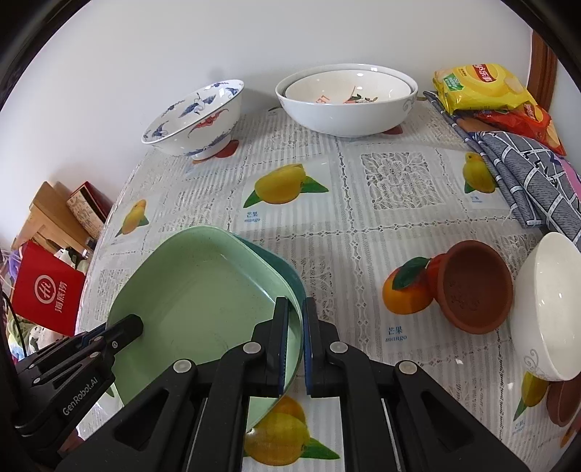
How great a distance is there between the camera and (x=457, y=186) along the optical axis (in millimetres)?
196

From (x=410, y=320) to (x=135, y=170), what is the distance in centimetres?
54.0

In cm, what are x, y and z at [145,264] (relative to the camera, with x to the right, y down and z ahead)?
(-12.2, 1.4, 15.2)

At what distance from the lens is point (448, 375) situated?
4.65 inches

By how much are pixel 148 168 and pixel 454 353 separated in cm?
53.3

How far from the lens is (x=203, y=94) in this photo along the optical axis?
31.4 cm

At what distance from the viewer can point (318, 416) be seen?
0.127 meters

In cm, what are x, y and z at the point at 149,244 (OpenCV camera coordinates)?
(-19.0, -0.4, 24.6)

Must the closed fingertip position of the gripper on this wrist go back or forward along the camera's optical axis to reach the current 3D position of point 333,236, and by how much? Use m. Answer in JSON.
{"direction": "forward", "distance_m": 0.068}

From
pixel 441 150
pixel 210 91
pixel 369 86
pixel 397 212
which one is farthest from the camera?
pixel 210 91

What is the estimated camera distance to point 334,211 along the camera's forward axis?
0.690ft

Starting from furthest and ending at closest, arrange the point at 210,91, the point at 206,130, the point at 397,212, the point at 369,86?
the point at 210,91
the point at 369,86
the point at 206,130
the point at 397,212

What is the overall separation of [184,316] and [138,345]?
0.165 ft

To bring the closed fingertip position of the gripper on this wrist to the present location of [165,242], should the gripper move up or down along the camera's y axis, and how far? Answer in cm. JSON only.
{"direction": "up", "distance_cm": 4.0}

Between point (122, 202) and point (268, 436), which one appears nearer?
point (268, 436)

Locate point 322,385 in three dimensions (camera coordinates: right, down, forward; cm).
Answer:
(0.9, 4.6, 6.4)

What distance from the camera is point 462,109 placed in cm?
22.9

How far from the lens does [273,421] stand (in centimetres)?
13.0

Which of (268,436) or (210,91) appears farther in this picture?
(210,91)

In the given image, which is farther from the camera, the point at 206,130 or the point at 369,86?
the point at 369,86

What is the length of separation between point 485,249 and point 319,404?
17.2 centimetres

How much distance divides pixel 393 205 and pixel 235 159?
216 millimetres

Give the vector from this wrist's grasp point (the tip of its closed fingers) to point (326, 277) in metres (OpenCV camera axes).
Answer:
(0.024, -0.012, 0.051)

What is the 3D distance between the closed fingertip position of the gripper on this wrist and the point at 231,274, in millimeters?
60

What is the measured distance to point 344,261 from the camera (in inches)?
7.23

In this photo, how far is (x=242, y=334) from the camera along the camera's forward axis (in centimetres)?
13.9

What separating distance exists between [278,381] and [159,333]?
136 mm
